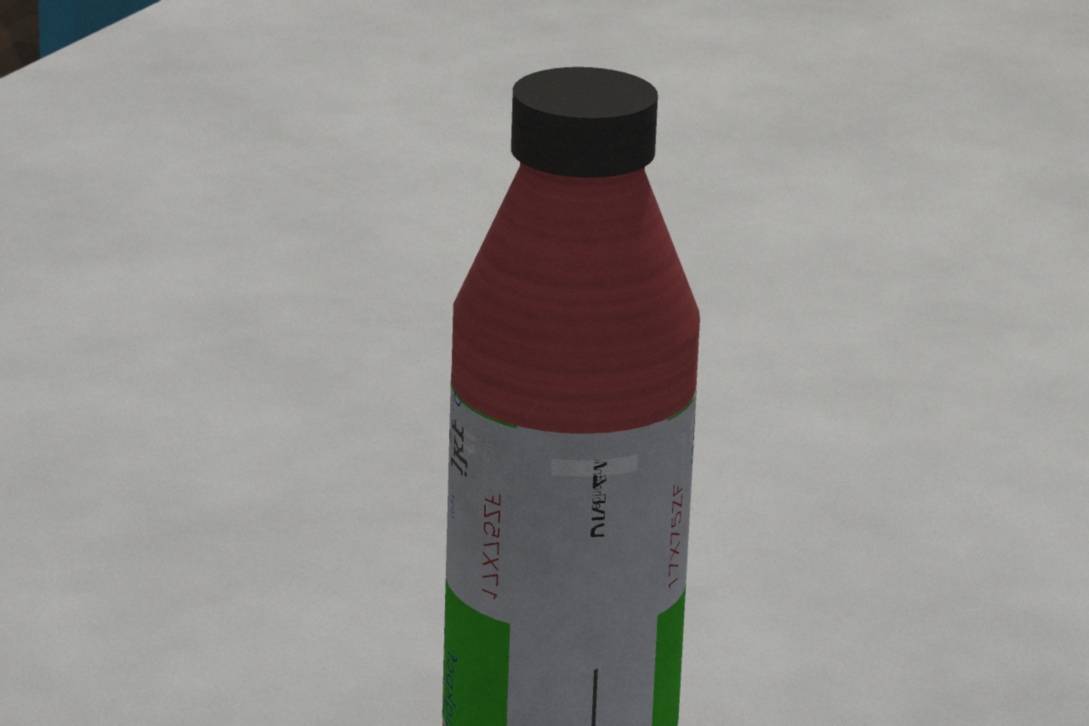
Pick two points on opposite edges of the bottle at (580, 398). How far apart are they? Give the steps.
Actual size ≈ 5.2 cm
Opposite edges: (450, 394), (695, 402)
Size in pixels = √((695 − 450)² + (402 − 394)²) = 245 px
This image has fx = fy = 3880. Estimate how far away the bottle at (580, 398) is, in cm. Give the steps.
Distance = focal length × actual size / size in pixels = 3880 × 5.2 / 245 = 82.4 cm
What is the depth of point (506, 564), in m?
0.818
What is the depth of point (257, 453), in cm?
100.9
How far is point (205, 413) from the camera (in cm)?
103.0
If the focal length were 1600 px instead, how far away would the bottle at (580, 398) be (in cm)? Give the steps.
Distance = focal length × actual size / size in pixels = 1600 × 5.2 / 245 = 34.0 cm
